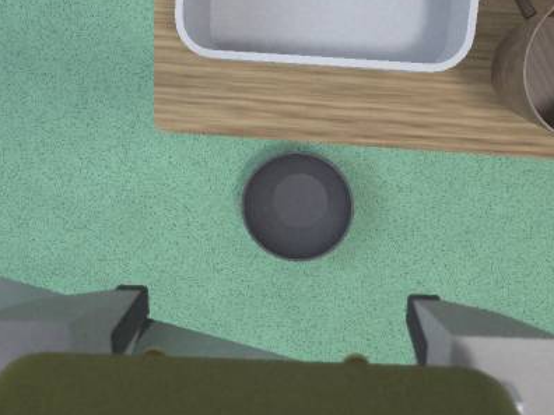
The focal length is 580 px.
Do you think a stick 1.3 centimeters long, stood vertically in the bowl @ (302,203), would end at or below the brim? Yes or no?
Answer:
Yes
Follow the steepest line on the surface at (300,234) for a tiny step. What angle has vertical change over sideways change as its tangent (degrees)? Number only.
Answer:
33
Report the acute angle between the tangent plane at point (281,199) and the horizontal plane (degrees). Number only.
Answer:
0
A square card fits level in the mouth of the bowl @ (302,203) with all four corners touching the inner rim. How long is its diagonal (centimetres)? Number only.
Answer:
9.2
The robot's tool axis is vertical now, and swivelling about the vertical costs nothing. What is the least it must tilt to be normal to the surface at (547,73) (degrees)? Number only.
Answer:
0
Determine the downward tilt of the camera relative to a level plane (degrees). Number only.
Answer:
76
